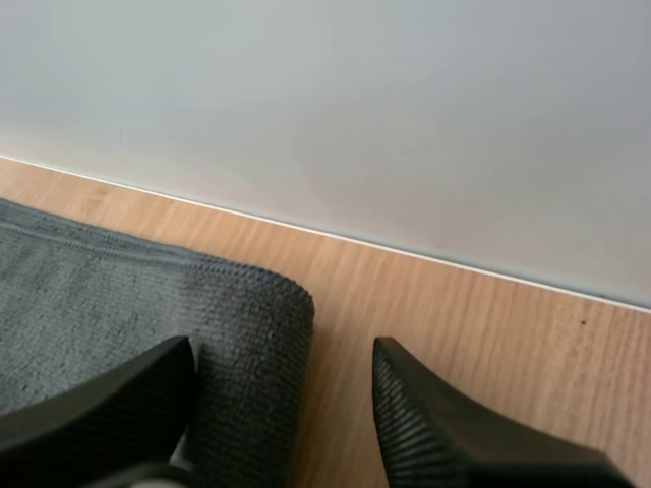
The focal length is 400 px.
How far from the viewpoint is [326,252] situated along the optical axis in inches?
5.71

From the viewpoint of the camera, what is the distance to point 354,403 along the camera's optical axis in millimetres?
118

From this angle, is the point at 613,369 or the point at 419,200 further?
the point at 419,200

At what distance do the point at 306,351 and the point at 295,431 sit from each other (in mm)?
24

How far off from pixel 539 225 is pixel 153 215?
15.6 centimetres

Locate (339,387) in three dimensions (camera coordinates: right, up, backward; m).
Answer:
(0.003, -0.043, -0.121)

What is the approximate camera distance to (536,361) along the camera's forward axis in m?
0.111

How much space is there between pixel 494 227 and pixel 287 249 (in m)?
0.073

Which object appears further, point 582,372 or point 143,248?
point 143,248

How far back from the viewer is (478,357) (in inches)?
4.53

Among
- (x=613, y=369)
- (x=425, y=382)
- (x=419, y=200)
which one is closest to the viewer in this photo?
(x=425, y=382)

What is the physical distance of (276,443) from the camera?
10.7 cm

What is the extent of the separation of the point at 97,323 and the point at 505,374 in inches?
5.77

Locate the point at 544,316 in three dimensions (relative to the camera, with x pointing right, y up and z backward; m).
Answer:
(0.063, -0.020, -0.116)

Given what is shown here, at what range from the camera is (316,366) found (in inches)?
4.97

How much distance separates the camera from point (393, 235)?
5.45 inches

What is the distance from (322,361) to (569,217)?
0.086 m

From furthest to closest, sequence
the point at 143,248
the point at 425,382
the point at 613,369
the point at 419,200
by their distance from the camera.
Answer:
the point at 143,248 → the point at 419,200 → the point at 613,369 → the point at 425,382

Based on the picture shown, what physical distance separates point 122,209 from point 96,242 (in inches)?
0.80

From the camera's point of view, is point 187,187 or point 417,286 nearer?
point 417,286

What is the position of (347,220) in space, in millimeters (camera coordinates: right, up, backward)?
(6, 10, -147)

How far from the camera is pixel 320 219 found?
0.150 m

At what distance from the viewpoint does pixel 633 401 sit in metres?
0.101
